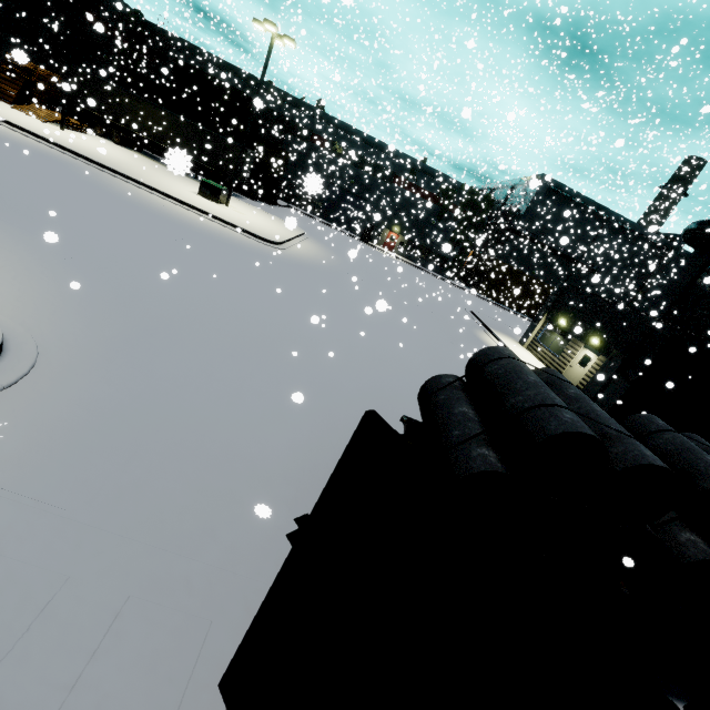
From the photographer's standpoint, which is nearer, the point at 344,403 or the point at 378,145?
the point at 344,403

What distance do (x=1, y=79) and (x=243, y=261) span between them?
2258cm

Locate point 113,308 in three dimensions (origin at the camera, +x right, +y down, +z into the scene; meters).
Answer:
(-5.21, -0.99, 7.66)

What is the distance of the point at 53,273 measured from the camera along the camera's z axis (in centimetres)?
787

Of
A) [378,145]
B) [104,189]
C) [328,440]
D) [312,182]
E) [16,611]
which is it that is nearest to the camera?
[312,182]

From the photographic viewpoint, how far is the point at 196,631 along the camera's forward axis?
340cm

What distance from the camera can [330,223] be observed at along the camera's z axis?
4516 centimetres

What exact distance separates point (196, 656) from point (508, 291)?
171 feet

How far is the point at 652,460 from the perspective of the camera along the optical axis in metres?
3.56

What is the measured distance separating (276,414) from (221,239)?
12689mm

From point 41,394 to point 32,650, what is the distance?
132 inches

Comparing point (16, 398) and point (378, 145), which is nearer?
point (16, 398)

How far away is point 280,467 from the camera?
5.71 meters

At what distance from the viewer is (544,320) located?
24.2 metres

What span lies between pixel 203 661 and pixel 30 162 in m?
19.3

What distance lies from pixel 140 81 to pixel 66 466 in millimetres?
41055

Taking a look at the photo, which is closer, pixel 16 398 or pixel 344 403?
pixel 16 398

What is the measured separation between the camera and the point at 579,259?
45.4 metres

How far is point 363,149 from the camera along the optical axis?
4262cm

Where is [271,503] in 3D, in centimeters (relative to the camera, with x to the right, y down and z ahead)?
(-119, 211, 505)

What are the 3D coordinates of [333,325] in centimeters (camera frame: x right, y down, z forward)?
(-78, -106, 1276)

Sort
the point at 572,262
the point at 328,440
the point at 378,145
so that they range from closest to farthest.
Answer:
the point at 328,440 → the point at 378,145 → the point at 572,262

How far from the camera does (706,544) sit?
13.7ft
